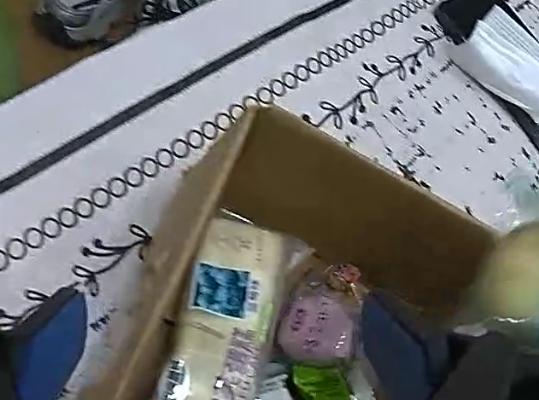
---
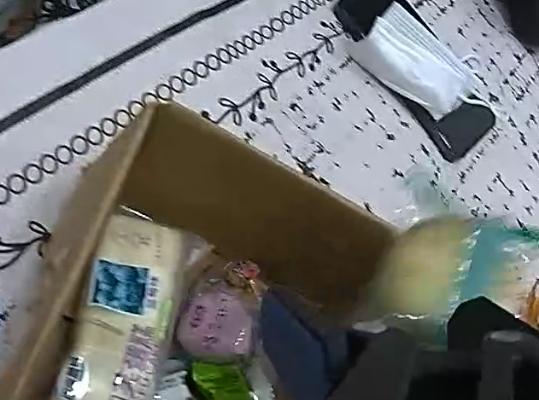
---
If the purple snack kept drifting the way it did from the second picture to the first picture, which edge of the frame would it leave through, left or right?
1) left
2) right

2

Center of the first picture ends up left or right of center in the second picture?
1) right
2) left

2

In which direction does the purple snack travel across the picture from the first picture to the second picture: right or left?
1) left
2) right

1

